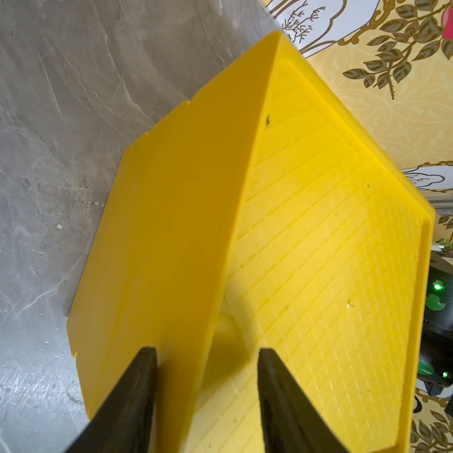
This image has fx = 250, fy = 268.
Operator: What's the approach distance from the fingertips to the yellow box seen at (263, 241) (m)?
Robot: Approx. 0.027 m.
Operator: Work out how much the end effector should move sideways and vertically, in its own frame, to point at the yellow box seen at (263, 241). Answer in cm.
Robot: Move the gripper 2.5 cm to the right and 3.4 cm up.
